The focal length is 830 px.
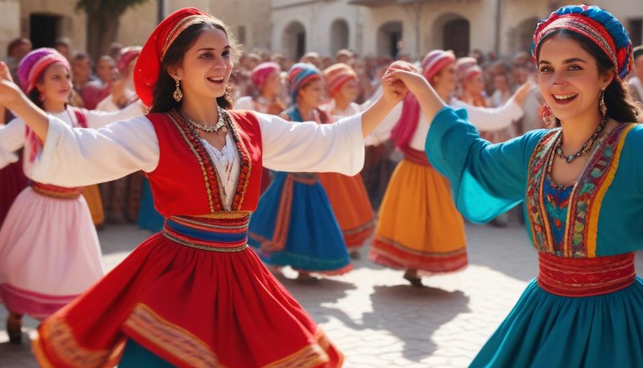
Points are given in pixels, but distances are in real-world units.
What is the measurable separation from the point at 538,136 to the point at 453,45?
2265cm

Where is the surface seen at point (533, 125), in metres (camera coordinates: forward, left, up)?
(11.69, -3.03, 0.83)

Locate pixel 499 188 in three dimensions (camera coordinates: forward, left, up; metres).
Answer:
(3.17, -0.69, -0.02)

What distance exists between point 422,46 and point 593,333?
23714 mm

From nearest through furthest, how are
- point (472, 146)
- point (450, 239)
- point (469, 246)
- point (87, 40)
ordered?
1. point (472, 146)
2. point (450, 239)
3. point (469, 246)
4. point (87, 40)

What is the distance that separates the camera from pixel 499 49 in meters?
22.5

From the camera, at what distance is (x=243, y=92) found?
12.3 metres

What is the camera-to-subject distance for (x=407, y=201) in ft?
22.8

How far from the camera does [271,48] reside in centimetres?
3458

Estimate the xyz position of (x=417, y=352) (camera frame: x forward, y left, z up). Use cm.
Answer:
(518, -60, -106)

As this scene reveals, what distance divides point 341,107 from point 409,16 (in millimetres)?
18766

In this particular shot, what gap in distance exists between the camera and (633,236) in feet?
8.93

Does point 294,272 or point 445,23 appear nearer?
point 294,272

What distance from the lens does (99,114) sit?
18.3 ft

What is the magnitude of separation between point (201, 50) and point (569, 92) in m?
1.38

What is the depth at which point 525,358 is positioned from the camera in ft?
8.82

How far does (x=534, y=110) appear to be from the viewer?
11617 millimetres

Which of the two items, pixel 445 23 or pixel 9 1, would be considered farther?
pixel 445 23

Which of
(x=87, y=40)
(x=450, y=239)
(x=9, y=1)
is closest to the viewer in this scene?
(x=450, y=239)

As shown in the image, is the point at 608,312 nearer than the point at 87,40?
Yes

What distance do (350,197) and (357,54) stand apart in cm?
2137

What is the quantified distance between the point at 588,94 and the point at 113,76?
784 centimetres

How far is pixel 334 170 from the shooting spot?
3.46 metres
